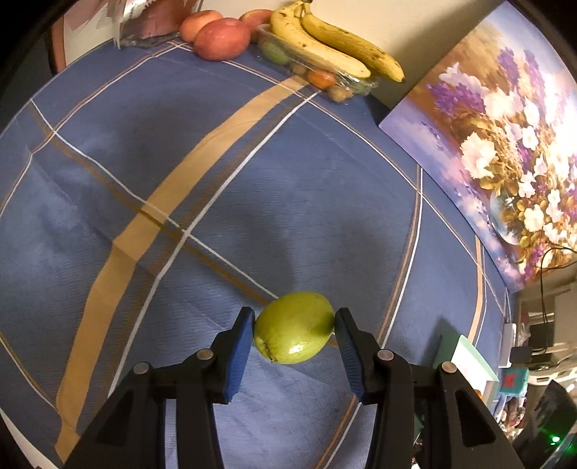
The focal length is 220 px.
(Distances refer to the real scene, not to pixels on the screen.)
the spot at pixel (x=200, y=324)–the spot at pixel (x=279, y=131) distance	19 centimeters
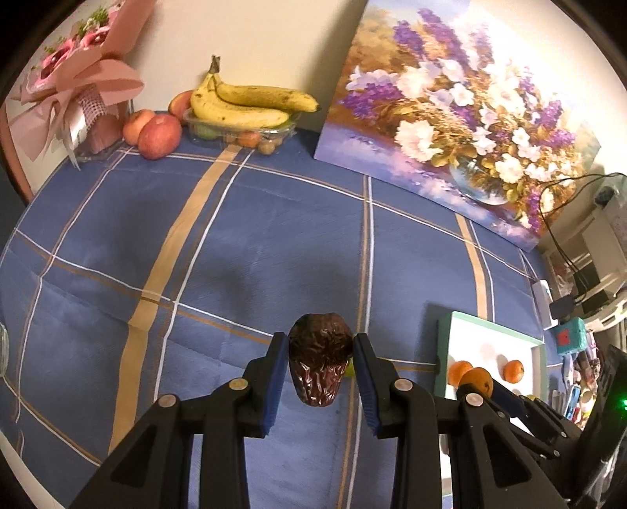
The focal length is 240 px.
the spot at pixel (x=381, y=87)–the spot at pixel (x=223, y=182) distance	27 centimeters
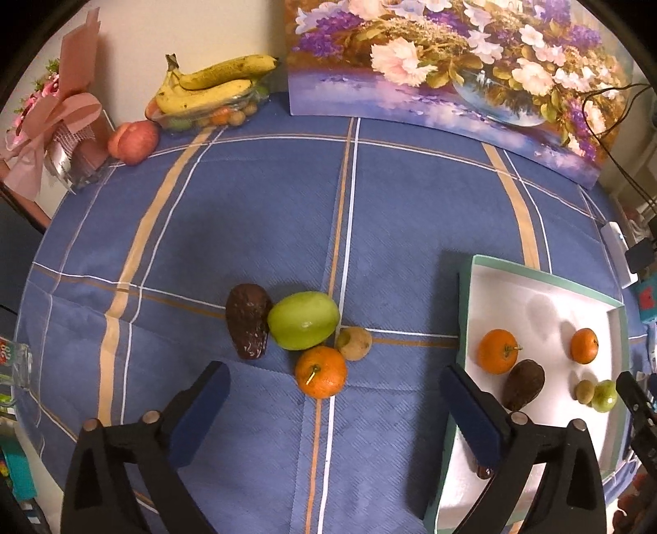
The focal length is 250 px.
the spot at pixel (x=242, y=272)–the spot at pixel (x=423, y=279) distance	16 centimeters
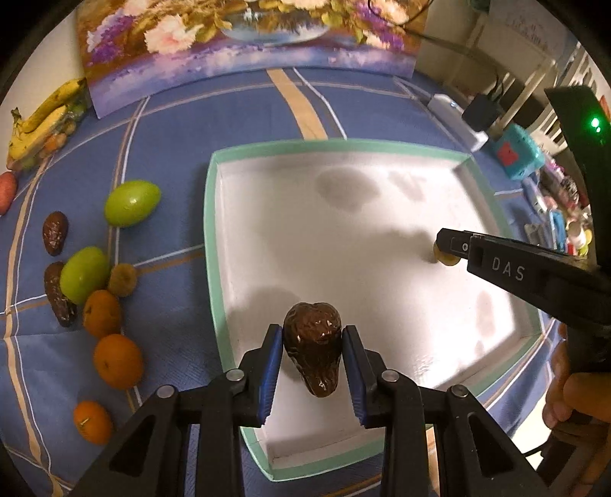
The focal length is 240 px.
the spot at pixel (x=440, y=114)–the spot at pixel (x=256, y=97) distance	30 centimeters
